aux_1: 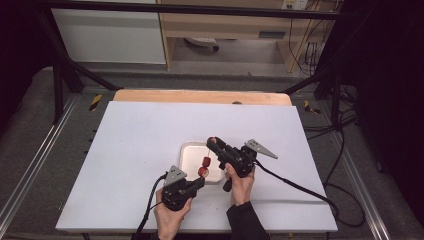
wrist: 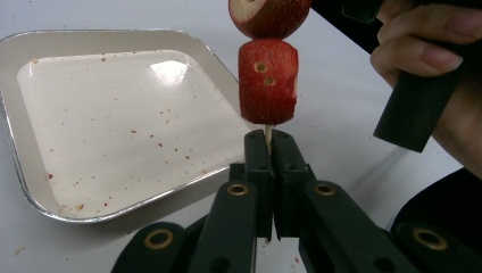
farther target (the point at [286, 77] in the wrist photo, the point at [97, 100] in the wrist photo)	the point at [97, 100] in the wrist photo
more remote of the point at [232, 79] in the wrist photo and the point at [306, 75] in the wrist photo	the point at [306, 75] in the wrist photo
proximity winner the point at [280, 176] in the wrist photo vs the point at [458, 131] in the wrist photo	the point at [280, 176] in the wrist photo
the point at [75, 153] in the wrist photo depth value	14.2 cm
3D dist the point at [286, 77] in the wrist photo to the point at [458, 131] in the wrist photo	11.0 cm
